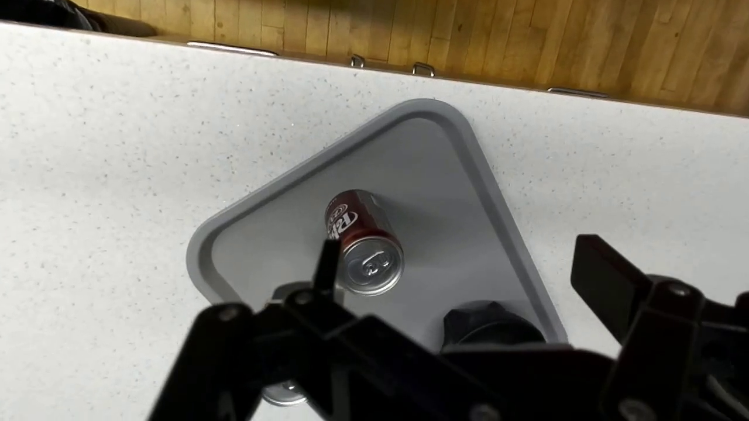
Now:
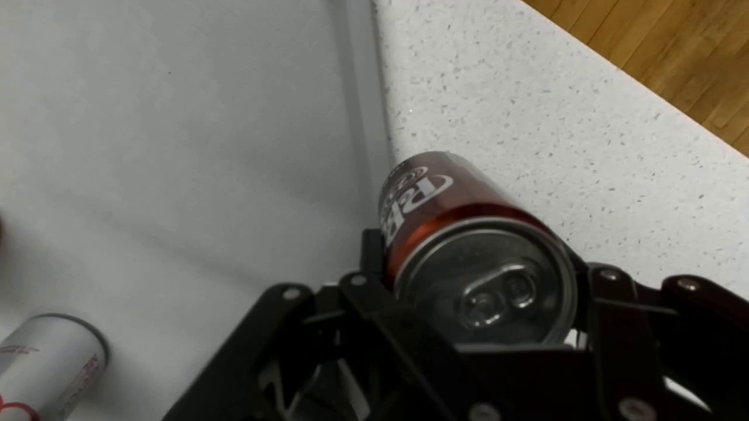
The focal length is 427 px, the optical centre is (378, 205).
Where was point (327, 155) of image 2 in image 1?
[465, 201]
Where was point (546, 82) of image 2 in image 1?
[560, 120]
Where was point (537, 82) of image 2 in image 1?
[556, 122]
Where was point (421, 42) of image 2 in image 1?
[494, 130]
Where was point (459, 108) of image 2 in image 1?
[521, 151]
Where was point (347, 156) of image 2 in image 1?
[475, 197]
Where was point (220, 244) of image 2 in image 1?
[424, 267]
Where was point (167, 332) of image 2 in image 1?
[408, 326]
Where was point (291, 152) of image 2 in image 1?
[447, 207]
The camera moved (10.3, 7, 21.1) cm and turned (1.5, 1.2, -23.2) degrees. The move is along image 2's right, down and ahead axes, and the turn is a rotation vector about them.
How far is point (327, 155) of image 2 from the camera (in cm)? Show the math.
In image 1: (465, 201)
Lens distortion: small
Without the rotation = (465, 201) rotated by (-1.5, -1.2, 23.2) degrees = (448, 245)
Disparity in x = 448 − 327 = 121 px
Pixels from centre = 448 − 378 = 70 px
Depth = (focal length × move right − pixels from centre × move ahead) / disparity = (427 × 10.3 − 70 × 21.1) / 121 = (4398.1 − 1477) / 121 = 2921.1 / 121 = 24.1 cm
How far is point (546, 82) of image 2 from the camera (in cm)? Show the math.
In image 1: (560, 120)
Lens distortion: small
Without the rotation = (560, 120) rotated by (-1.5, -1.2, 23.2) degrees = (566, 208)
Disparity in y = 208 − 82 = 126 px
Pixels from centre = 208 − 205 = 3 px
Depth = (focal length × move down − pixels from centre × move ahead) / disparity = (427 × 7 − 3 × 21.1) / 126 = (2989 − 63.3) / 126 = 2925.7 / 126 = 23.2 cm
